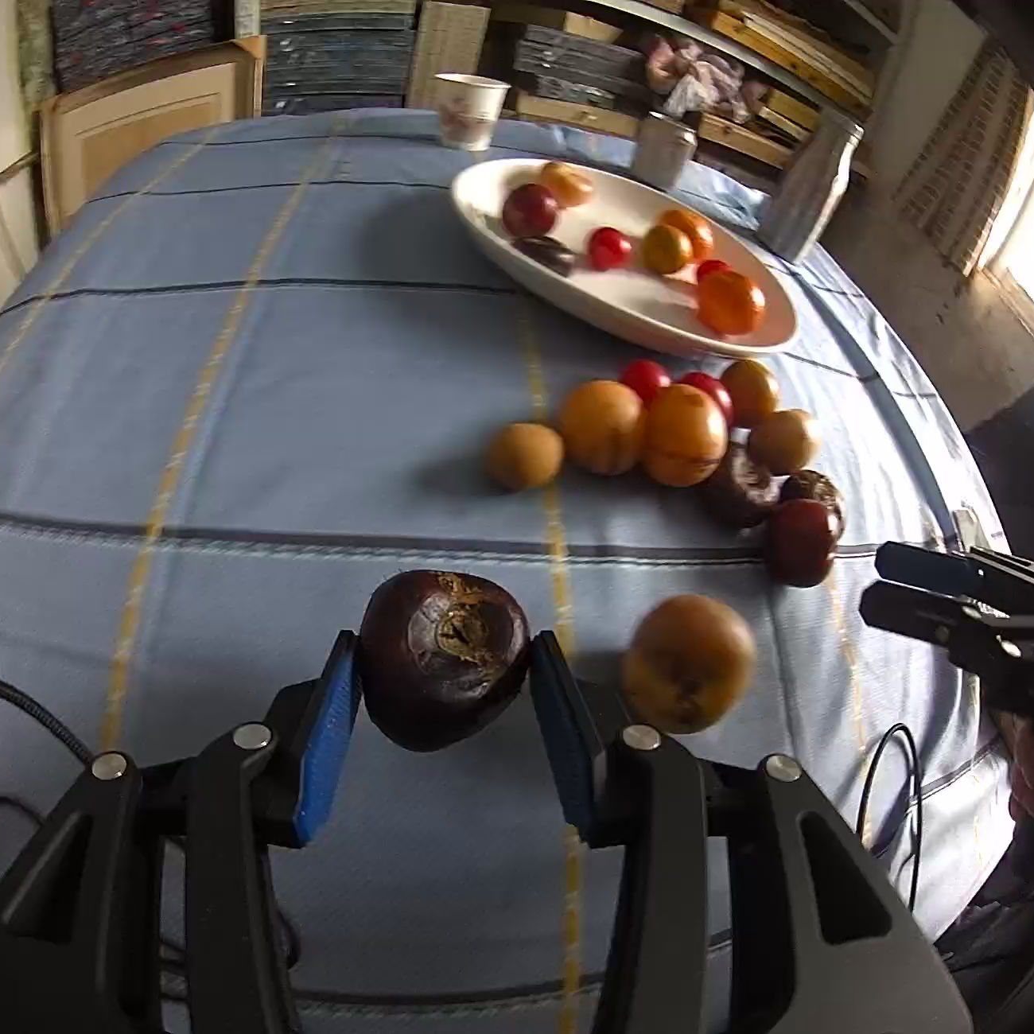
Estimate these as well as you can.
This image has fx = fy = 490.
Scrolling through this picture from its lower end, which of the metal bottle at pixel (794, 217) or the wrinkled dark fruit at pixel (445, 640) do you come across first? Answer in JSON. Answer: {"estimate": "the wrinkled dark fruit"}
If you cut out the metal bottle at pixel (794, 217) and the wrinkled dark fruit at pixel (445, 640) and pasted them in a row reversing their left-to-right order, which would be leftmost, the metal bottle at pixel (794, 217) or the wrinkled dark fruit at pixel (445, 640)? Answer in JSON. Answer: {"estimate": "the metal bottle"}
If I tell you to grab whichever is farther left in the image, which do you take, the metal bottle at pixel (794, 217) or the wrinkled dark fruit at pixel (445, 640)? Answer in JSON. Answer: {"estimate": "the wrinkled dark fruit"}
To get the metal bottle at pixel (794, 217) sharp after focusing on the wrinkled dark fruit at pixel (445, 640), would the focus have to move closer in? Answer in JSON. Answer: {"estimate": "no"}
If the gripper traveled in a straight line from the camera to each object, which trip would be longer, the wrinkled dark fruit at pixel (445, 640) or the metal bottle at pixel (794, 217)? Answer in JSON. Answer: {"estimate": "the metal bottle"}
